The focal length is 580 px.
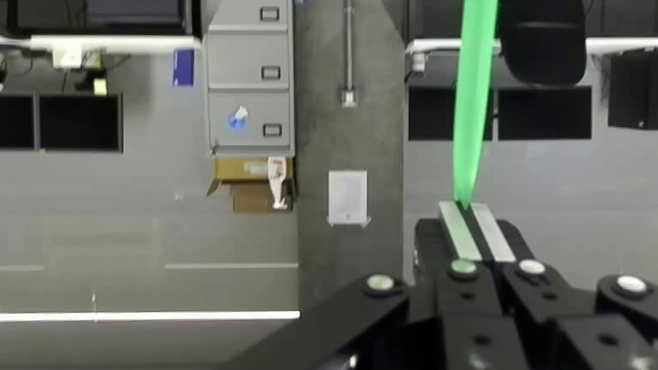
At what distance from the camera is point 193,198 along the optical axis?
12.132 feet

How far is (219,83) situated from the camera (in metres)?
2.92

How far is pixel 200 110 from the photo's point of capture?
359.8 centimetres

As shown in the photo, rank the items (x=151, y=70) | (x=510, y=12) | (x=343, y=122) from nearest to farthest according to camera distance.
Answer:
(x=510, y=12), (x=343, y=122), (x=151, y=70)

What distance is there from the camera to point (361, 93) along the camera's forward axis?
3.04 m

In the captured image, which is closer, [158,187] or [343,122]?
[343,122]

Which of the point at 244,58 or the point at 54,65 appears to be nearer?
the point at 244,58

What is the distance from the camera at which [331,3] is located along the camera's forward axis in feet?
9.73

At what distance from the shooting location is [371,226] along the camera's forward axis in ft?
10.42

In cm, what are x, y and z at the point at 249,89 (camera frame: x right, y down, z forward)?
(-39.4, -48.1, 292.4)

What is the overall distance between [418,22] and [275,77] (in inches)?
41.23

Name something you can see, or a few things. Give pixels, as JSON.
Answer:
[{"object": "held straw", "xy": [480, 25]}]

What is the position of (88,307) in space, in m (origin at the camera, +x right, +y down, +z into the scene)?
(-1.540, 0.784, 3.828)

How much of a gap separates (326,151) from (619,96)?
1724 mm

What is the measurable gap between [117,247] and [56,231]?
0.39m

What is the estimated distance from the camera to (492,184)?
3.75 metres

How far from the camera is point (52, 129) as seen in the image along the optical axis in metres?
3.24

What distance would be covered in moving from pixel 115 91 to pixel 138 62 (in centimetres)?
22.8
